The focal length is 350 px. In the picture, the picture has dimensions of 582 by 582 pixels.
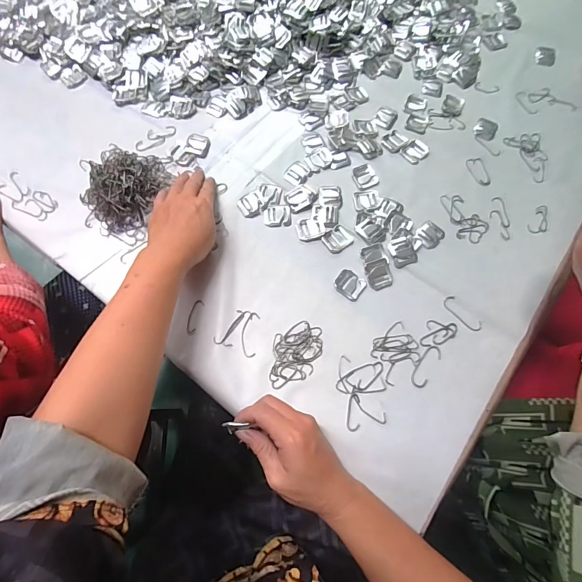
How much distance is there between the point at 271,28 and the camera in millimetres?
550

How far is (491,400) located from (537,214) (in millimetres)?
261

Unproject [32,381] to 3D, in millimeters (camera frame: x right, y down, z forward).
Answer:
(-221, 77, 301)

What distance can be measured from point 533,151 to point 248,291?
45.8 cm

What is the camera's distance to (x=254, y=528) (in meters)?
0.430

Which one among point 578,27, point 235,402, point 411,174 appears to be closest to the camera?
point 235,402

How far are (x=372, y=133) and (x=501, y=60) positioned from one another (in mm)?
280

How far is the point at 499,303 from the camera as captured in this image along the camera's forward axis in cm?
42.2

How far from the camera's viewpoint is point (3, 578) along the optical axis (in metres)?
0.167

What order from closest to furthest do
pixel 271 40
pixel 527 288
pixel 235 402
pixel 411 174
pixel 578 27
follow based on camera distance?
1. pixel 235 402
2. pixel 527 288
3. pixel 411 174
4. pixel 271 40
5. pixel 578 27

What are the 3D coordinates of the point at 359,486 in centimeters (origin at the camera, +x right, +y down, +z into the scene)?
(6.5, 18.6, 33.7)

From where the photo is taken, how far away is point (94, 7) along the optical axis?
1.938 ft

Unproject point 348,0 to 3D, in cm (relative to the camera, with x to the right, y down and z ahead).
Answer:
(9.8, -48.9, 59.6)

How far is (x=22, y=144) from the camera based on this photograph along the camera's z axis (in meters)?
0.501

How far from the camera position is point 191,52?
0.544 m

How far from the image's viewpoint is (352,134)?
51.3 centimetres

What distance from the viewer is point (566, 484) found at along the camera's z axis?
28.2 cm

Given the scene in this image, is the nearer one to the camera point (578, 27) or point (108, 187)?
point (108, 187)

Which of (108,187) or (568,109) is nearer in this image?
(108,187)

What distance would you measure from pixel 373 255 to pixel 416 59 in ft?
1.215

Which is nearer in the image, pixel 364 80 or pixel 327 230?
pixel 327 230

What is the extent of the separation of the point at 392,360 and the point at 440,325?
7.4 centimetres

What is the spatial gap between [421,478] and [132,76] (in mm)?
665
